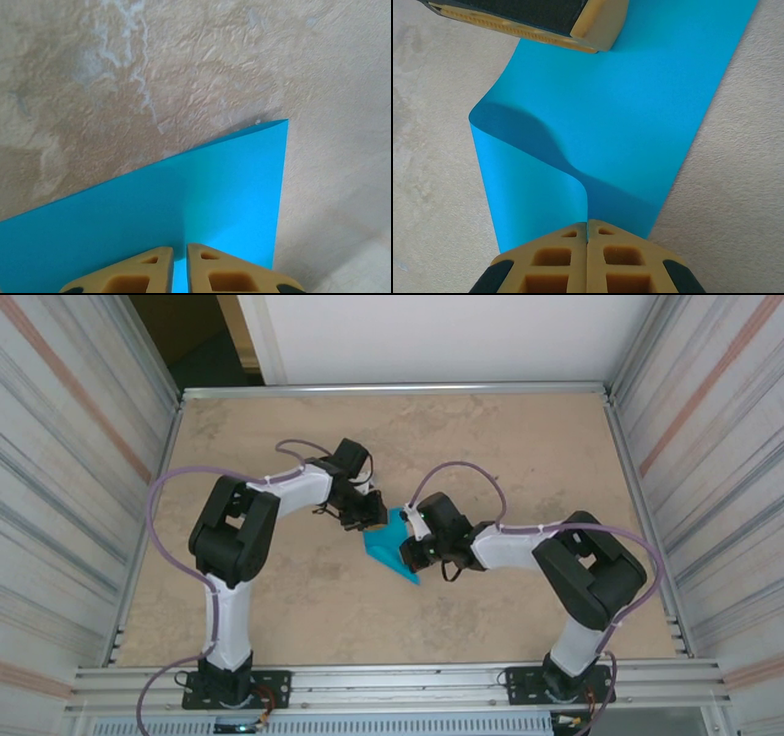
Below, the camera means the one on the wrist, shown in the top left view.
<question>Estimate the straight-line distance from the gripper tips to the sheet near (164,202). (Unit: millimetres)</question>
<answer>About 25 mm straight-line.</answer>
